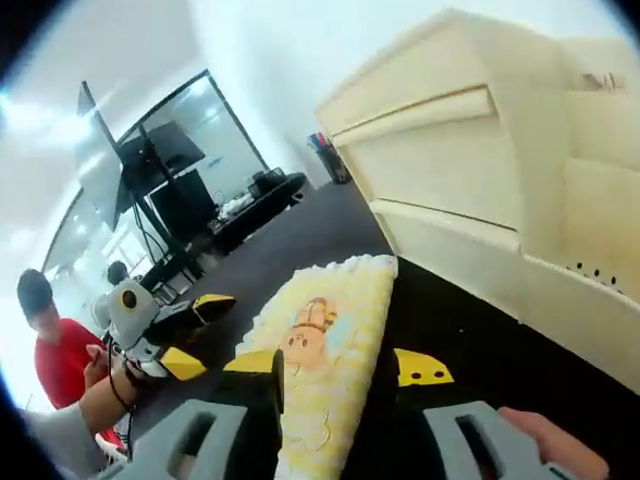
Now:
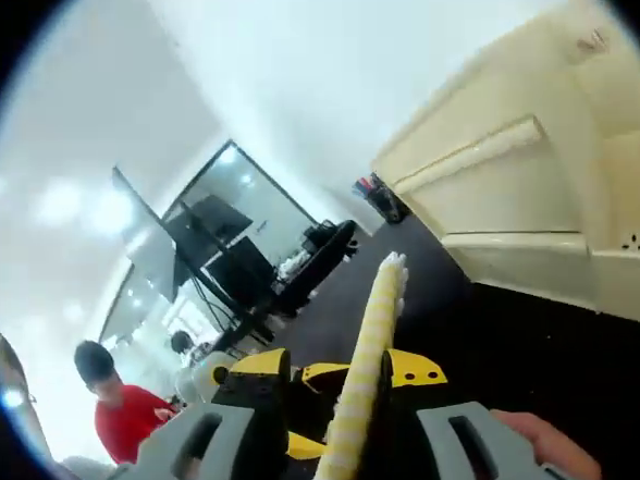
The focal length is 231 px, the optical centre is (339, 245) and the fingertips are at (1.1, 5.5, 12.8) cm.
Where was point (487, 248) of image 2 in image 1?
[415, 223]
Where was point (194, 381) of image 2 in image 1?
[108, 305]
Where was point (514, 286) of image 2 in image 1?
[438, 271]
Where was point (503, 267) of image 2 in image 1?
[429, 247]
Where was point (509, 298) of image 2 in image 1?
[431, 282]
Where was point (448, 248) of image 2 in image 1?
[376, 213]
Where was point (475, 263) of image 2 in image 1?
[400, 236]
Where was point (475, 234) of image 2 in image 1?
[405, 205]
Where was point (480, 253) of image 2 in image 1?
[407, 226]
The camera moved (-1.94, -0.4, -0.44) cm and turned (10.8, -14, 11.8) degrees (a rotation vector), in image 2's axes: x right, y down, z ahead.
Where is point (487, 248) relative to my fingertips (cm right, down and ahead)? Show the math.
Same point in image 1: (415, 223)
Lens distortion: too large to triangulate
Estimated depth ≈ 13.5 cm
Right of the camera ≈ 10.1 cm
Down from the camera ≈ 0.2 cm
From the fingertips = (right, down, depth) − fingertips = (10.1, 0.2, 13.5) − (1.1, 5.5, 12.8) = (9.0, -5.3, 0.7) cm
If I closed now, would that point be between the fingertips? no
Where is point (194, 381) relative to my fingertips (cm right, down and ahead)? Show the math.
Same point in image 1: (108, 305)
Lens distortion: too large to triangulate
Estimated depth ≈ 16.9 cm
Right of the camera ≈ -14.6 cm
Down from the camera ≈ 13.8 cm
From the fingertips = (right, down, depth) − fingertips = (-14.6, 13.8, 16.9) − (1.1, 5.5, 12.8) = (-15.7, 8.3, 4.1) cm
If I closed now, would that point be between the fingertips? no
